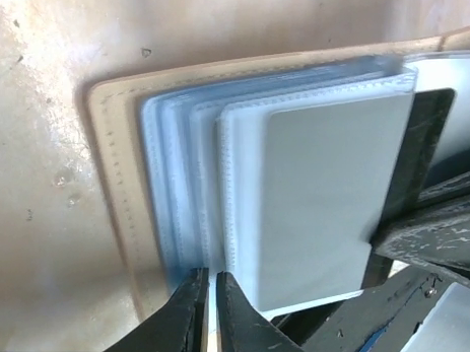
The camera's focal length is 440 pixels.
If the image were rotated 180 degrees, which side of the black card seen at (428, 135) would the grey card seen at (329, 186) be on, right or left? right
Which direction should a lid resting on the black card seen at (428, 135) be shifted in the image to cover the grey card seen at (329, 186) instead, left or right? left
